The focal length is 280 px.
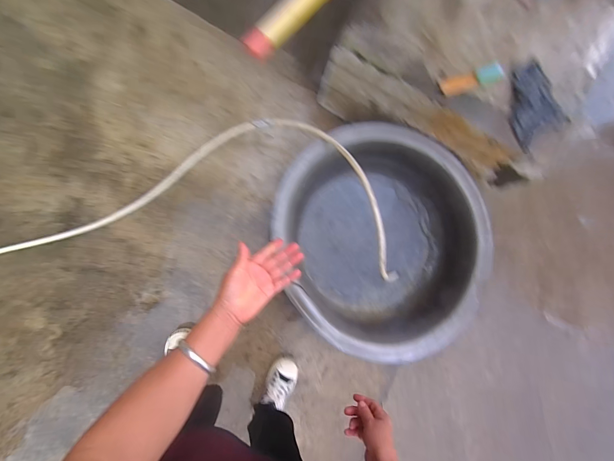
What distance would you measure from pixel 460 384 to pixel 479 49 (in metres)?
1.253

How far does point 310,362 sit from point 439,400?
1.867ft

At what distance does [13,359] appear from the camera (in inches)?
36.41

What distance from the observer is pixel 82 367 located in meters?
0.979

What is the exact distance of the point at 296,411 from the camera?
105.9cm

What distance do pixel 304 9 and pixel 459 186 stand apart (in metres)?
0.860

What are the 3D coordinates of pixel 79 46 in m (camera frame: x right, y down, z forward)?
(-0.806, -0.654, 0.998)

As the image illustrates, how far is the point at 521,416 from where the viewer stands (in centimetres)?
120.9

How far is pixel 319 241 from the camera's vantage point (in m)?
1.120

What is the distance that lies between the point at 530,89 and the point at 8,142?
1687mm

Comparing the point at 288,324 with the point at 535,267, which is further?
the point at 535,267

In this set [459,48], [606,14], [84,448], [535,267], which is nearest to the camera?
[84,448]

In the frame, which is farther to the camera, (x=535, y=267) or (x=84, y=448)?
(x=535, y=267)

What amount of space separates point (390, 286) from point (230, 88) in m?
1.013

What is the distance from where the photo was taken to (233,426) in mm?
1024

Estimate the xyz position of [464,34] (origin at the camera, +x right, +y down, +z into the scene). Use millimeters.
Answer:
(497, -619, 885)

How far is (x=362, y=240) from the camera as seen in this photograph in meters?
1.139

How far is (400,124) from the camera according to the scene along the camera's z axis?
1.056m

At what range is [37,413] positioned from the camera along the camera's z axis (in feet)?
3.090

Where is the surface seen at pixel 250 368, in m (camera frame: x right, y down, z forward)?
(-0.211, 0.516, 1.054)

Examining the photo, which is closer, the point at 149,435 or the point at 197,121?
the point at 149,435

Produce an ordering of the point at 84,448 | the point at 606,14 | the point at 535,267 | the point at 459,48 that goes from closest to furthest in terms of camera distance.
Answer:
the point at 84,448, the point at 459,48, the point at 606,14, the point at 535,267

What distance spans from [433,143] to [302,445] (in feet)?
4.026
